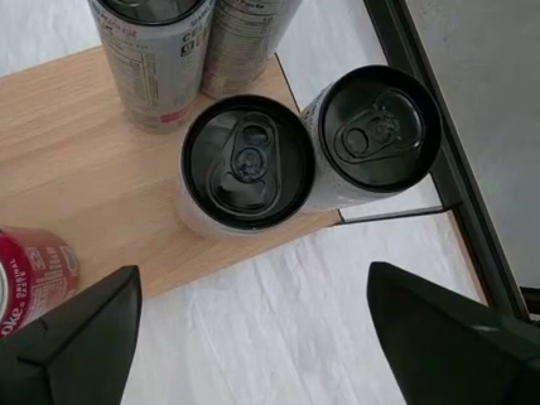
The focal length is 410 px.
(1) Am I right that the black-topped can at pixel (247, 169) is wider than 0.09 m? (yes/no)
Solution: no
